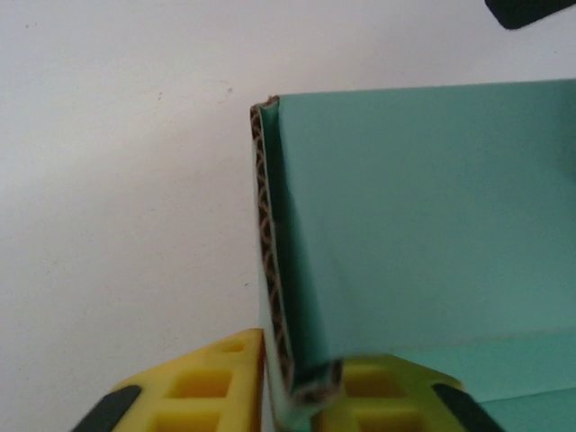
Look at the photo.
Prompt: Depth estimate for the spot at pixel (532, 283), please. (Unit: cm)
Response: Approximately 6.1cm.

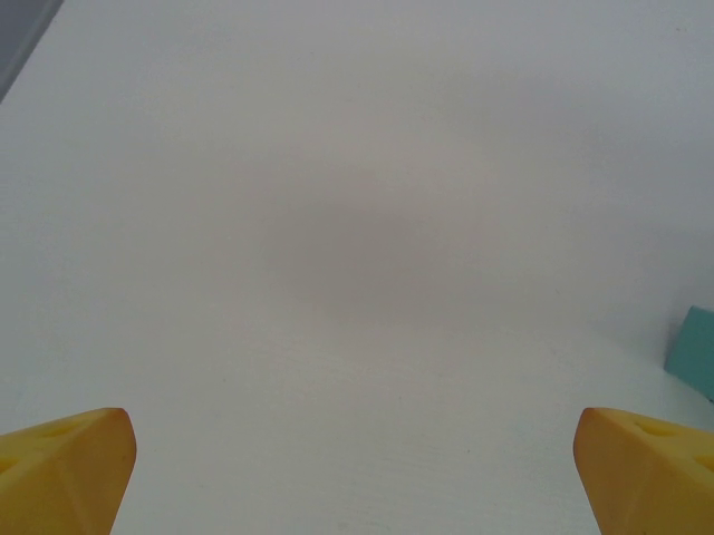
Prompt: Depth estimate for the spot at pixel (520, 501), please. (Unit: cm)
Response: Approximately 22.7cm.

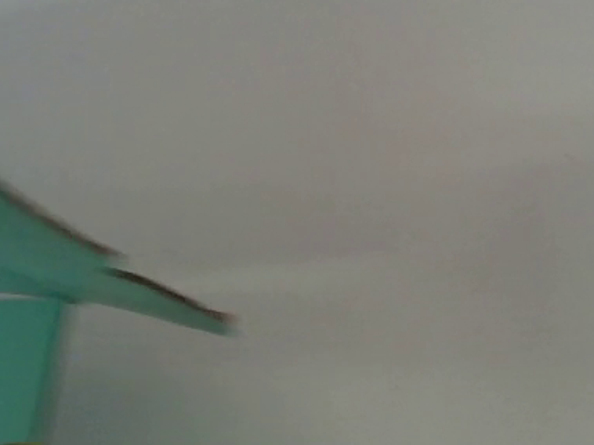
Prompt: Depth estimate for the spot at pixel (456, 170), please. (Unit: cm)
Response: Approximately 22.1cm.

